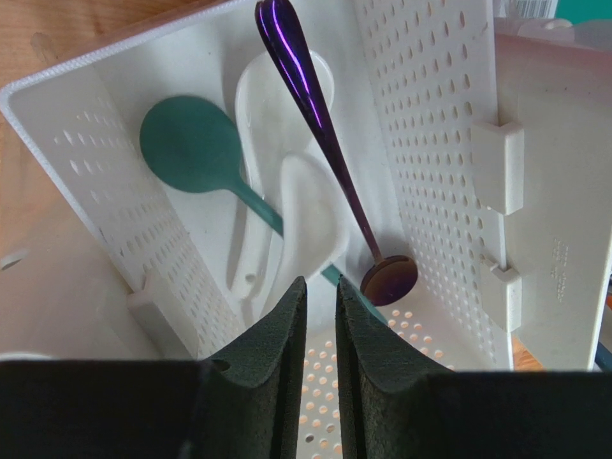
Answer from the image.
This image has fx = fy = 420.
Query: Is the white translucent plastic caddy at <427, 115> more distant from the camera than 70 millimeters? (yes/no)
Result: yes
Query: distance camera point <241, 208>
Answer in millimeters.
Result: 220 millimeters
Query: If I'm looking through this camera, how far away is point <306, 198>? Answer in millimeters.
Result: 223 millimeters
Query: For this image, determine the depth of point <151, 149>. Answer in millimeters.
Result: 191 millimeters
Query: Work out how far point <611, 426> is from the camera's viewpoint. Answer in millimeters.
Result: 29 millimeters
Query: Find the distance between point <86, 37> and the camera. Answer in millimeters.
Result: 173 millimeters
